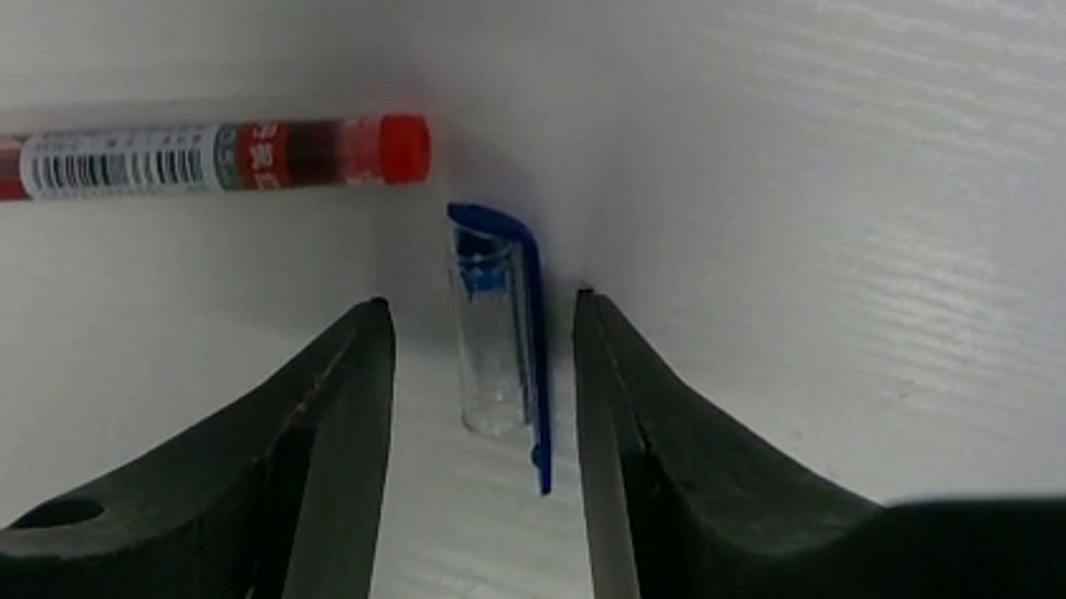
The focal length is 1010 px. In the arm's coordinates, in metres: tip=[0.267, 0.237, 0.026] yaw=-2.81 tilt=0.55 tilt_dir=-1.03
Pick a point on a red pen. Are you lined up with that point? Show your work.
Red pen: pixel (272, 156)
Spot straight below the gripper: (483, 319)
Error right in the image ≈ -0.028 m
Error up in the image ≈ 0.027 m
Image right, in the arm's axes = (cos(yaw), sin(yaw)) = (cos(-2.81), sin(-2.81)) = (-0.946, -0.326)
Image up, in the arm's axes = (-sin(yaw), cos(yaw)) = (0.326, -0.946)
Move = error right * image right + error up * image up = -0.028 * (-0.946, -0.326) + 0.027 * (0.326, -0.946) = (0.035, -0.016) m
Goal = tip + move = (0.267, 0.237) + (0.035, -0.016) = (0.302, 0.221) m
Distance to move = sqrt(0.035^2 + (-0.016)^2) = 0.038 m
Lined up (within 0.02 m)? 0.038 >= 0.02, so no
